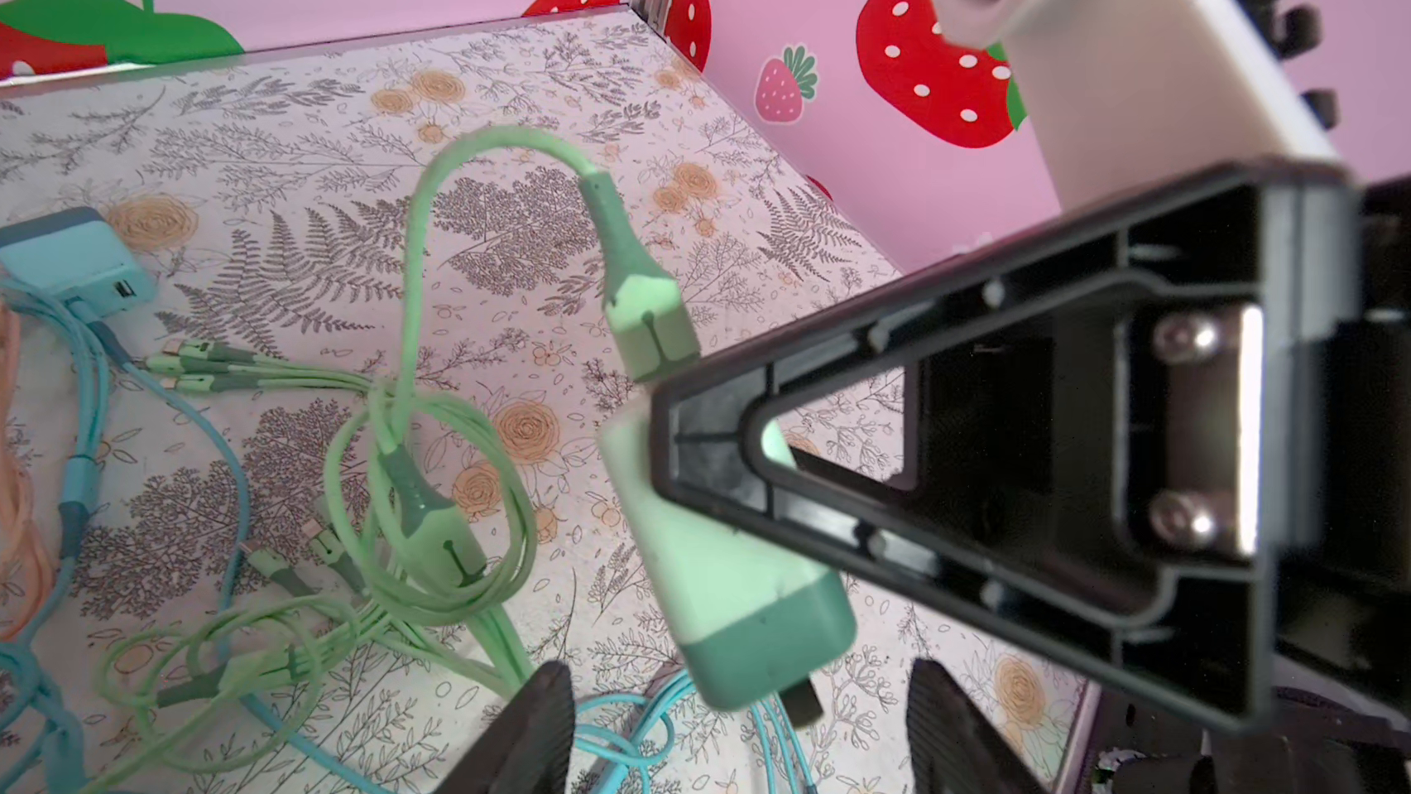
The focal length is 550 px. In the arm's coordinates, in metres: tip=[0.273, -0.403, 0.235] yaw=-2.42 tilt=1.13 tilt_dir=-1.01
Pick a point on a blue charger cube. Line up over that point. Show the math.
Blue charger cube: pixel (102, 276)
Where the gripper would land: (738, 694)
Error right in the picture ~ -0.269 m
Error up in the picture ~ 0.188 m
Picture right, in the arm's axes = (cos(yaw), sin(yaw)) = (cos(-2.42), sin(-2.42)) = (-0.751, -0.661)
Picture up, in the arm's axes = (-sin(yaw), cos(yaw)) = (0.661, -0.751)
Move = error right * picture right + error up * picture up = -0.269 * (-0.751, -0.661) + 0.188 * (0.661, -0.751) = (0.326, 0.037) m
New position = tip + move = (0.273, -0.403) + (0.326, 0.037) = (0.599, -0.366) m
Length of the move = sqrt(0.326**2 + 0.037**2) = 0.328 m
Lined up to begin with (within 0.02 m)? 0.328 >= 0.02, so no
